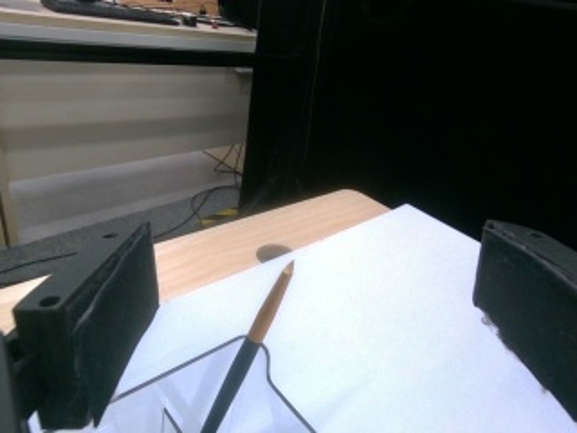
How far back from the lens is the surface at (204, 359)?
The depth is 16.4 cm.
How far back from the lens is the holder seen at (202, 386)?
The depth is 16.8 cm.
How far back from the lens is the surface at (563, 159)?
The depth is 99.9 cm.
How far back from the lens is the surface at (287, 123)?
The depth is 146.1 cm.
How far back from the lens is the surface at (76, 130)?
The depth is 131.0 cm.
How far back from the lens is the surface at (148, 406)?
The depth is 15.2 cm.
